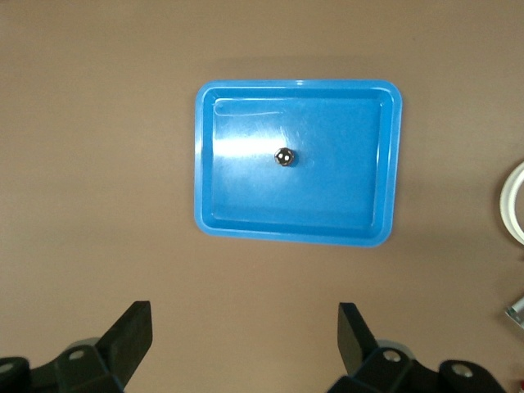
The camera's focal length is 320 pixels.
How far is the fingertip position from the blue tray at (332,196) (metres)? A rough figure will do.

0.41 m

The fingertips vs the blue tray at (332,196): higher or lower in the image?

lower

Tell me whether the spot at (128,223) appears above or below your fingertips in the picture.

above

